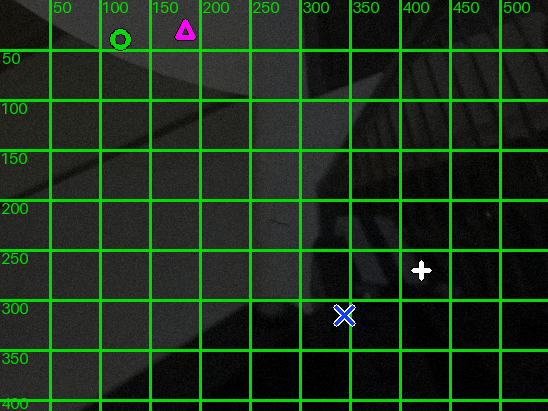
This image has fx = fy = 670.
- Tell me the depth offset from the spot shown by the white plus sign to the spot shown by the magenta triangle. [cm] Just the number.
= 52.9
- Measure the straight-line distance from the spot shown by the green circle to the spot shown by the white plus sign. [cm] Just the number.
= 59.7
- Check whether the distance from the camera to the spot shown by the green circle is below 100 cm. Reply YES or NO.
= YES
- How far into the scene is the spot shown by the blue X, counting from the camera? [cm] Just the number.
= 12.3
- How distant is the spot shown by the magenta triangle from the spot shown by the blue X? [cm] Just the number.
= 59.4
